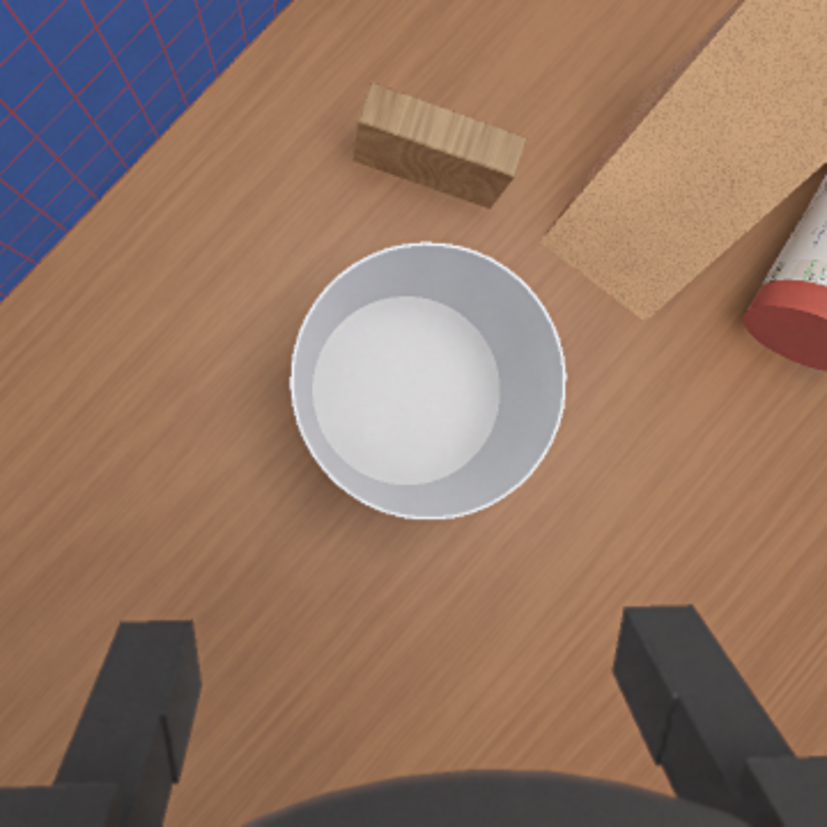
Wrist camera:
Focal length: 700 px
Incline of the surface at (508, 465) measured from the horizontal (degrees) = 86°
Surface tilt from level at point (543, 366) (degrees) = 86°
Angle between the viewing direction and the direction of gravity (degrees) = 8°
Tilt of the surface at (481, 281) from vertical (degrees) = 4°
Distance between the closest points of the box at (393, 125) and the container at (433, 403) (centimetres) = 4.9 cm
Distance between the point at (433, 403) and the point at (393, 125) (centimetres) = 13.5 cm
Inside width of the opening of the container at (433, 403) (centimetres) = 11.1 cm
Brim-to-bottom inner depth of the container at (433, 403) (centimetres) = 7.6 cm
